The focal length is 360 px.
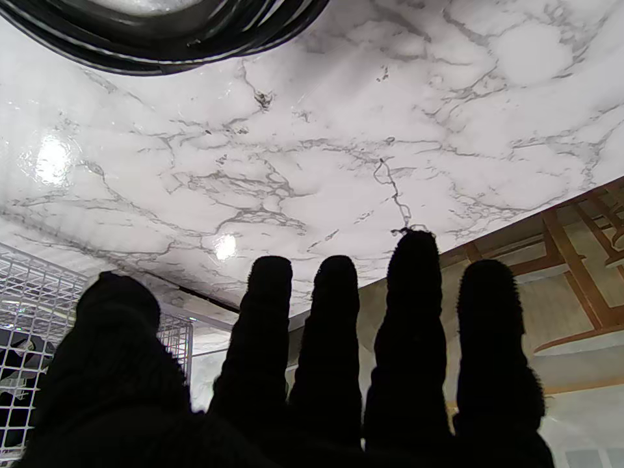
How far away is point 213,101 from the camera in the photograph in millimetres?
193

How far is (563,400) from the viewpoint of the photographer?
0.443 meters

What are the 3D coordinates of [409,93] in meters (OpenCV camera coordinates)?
(0.054, -0.078, 0.200)

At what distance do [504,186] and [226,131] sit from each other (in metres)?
0.225

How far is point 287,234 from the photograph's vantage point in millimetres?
331

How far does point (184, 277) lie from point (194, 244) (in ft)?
0.256

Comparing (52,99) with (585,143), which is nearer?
(52,99)

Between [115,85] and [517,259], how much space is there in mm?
605

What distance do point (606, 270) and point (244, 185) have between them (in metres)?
0.513

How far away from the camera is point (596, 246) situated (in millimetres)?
501

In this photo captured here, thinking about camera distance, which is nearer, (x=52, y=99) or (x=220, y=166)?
(x=52, y=99)

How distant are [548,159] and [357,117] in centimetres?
16.0

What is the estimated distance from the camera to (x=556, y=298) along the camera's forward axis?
0.508 metres

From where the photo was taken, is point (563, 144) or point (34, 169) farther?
point (563, 144)

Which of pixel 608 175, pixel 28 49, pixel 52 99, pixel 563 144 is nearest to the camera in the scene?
pixel 28 49

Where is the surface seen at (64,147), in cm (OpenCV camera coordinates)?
(-14.4, -5.0, 21.1)

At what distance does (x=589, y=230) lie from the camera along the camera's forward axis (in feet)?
1.706

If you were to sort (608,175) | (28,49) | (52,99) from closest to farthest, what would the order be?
1. (28,49)
2. (52,99)
3. (608,175)

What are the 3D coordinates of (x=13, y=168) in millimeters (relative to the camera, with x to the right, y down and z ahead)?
(-183, -40, 222)

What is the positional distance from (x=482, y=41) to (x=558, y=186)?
0.185 metres

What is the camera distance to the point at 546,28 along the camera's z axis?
0.565 ft

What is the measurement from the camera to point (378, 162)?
249 millimetres

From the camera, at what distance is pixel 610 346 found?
434mm
